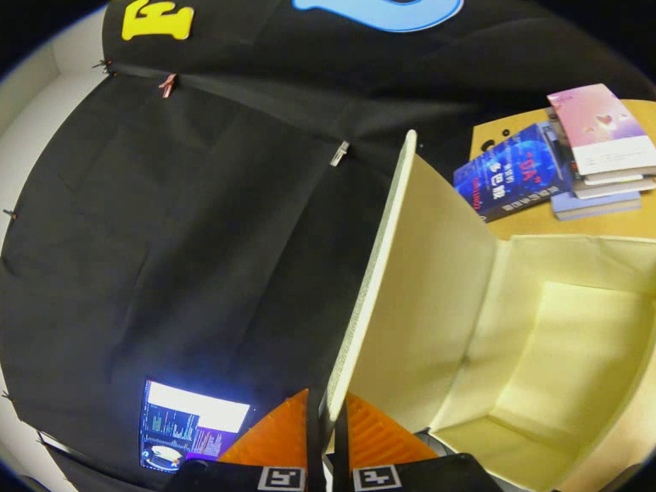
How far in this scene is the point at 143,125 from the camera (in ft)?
2.454

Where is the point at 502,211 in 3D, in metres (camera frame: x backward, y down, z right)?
(-0.455, -0.086, 0.330)

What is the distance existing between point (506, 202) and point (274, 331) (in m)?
0.767

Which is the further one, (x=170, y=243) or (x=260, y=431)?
(x=170, y=243)

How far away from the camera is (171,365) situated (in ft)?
2.380

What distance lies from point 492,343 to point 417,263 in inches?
6.69

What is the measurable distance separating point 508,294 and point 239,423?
2.592 feet

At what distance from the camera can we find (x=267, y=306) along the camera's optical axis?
843mm

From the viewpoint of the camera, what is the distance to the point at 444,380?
0.712 ft

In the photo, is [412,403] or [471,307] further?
[471,307]

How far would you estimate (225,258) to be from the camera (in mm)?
815

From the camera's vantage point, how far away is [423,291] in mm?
186

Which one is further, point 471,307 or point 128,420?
point 128,420

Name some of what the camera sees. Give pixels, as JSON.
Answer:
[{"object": "empty box", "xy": [576, 362]}, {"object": "lid", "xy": [372, 277]}]

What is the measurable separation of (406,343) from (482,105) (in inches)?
31.45

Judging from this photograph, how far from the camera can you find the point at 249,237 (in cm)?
84.2

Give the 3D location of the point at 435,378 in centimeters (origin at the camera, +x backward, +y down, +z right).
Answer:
(-20.8, 13.3, 9.7)

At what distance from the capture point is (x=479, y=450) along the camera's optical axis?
0.604ft
